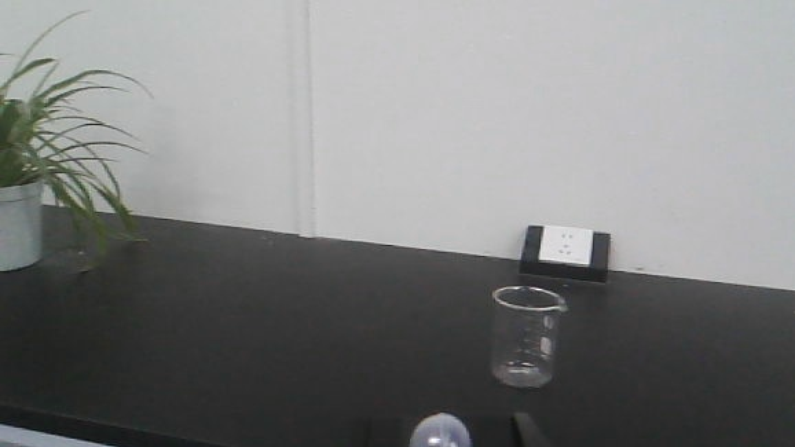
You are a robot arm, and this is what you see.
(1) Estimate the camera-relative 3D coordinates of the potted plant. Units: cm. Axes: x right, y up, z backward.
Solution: [-60.6, 19.7, -105.6]
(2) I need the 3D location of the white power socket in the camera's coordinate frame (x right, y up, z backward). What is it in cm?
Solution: [22.1, 7.0, -118.2]
